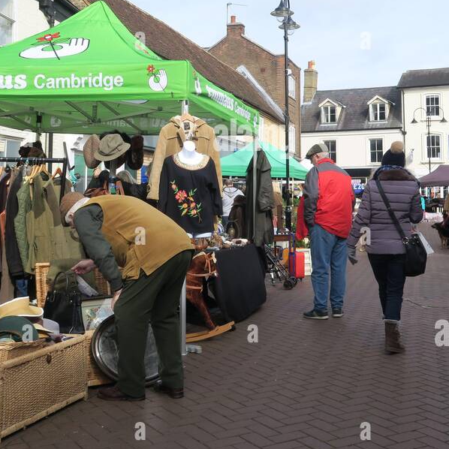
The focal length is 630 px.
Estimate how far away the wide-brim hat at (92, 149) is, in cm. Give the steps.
Edges: (91, 134), (92, 169)
Actual size ≈ 34.0 cm
Apparent size = √((92 − 91)² + (169 − 134)²) = 35 px
Depth = focal length × actual size ÷ apparent size = 630 × 34.0 ÷ 35 = 612.0 cm
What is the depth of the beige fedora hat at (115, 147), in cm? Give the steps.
Edges: (98, 146), (130, 146)
Actual size ≈ 31.3 cm
Apparent size = 130 − 98 = 32 px
Depth = focal length × actual size ÷ apparent size = 630 × 31.3 ÷ 32 = 616.2 cm
